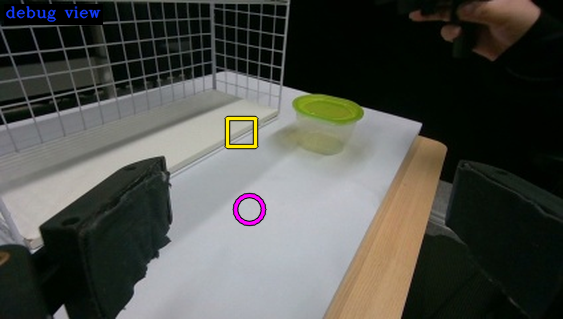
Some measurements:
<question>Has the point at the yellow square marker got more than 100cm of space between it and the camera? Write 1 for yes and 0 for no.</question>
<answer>0</answer>
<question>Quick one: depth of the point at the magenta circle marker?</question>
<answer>The z-distance from the camera to the point at the magenta circle marker is 30.8cm.</answer>
